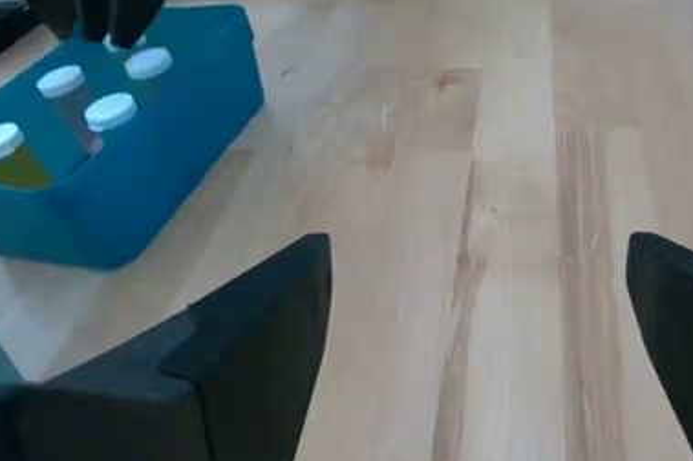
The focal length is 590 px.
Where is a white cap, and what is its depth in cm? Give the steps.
Pixel: (108, 114)
Opposite edges: (86, 121), (134, 102)
Size in pixels = √((134 − 86)² + (121 − 102)²) = 52 px
Physical size ≈ 2.6 cm
Distance = focal length × physical size ÷ size in pixels = 590 × 2.6 ÷ 52 = 29.5 cm
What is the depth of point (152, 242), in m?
0.326
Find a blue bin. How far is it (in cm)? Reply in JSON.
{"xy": [85, 224], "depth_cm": 28.7}
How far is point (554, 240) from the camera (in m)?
0.279
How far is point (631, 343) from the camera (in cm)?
23.2
